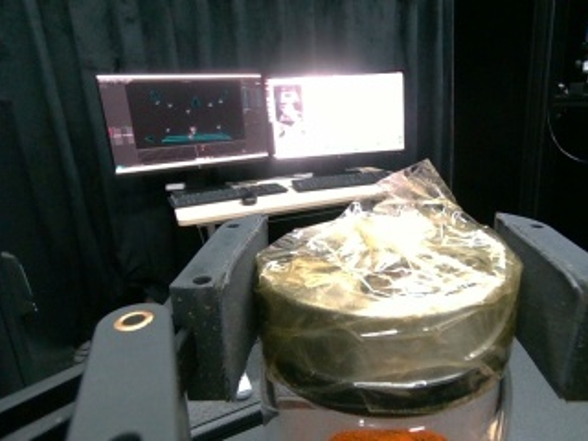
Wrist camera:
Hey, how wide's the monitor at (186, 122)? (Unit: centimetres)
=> About 41 cm across.
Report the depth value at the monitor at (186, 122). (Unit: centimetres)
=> It's 178 cm away.
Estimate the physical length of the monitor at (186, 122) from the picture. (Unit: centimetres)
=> I'd put the monitor at (186, 122) at 68 cm.
